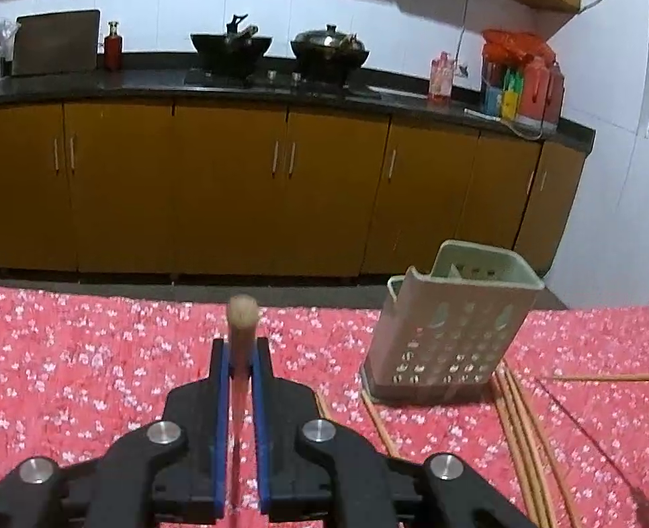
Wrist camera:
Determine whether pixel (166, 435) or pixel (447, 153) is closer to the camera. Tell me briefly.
Pixel (166, 435), I think.
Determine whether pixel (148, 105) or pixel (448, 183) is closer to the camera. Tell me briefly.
Pixel (148, 105), I think.
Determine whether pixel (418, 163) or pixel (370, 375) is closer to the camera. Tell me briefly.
Pixel (370, 375), I think.
